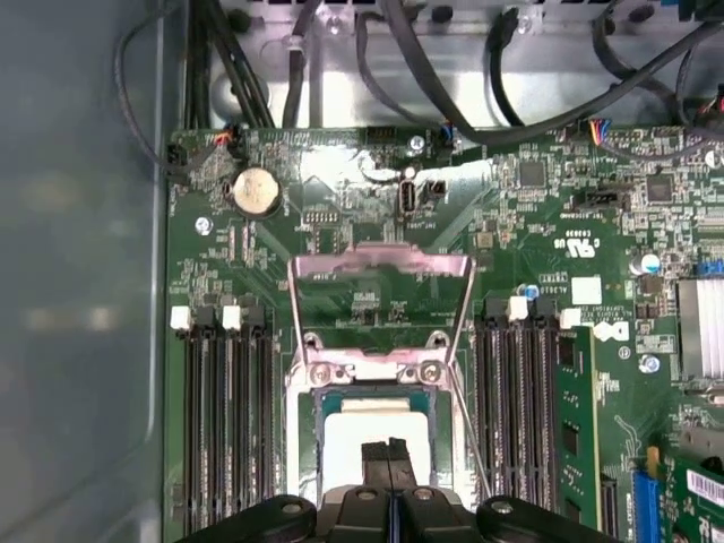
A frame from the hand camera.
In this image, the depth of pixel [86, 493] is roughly 139 mm.
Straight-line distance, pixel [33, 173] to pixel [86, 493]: 98 mm.
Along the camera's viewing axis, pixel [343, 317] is 195 mm out.
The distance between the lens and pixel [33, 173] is 119 mm.
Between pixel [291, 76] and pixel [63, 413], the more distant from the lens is pixel [291, 76].
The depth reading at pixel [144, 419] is 179 mm.
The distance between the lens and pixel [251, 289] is 196 mm.
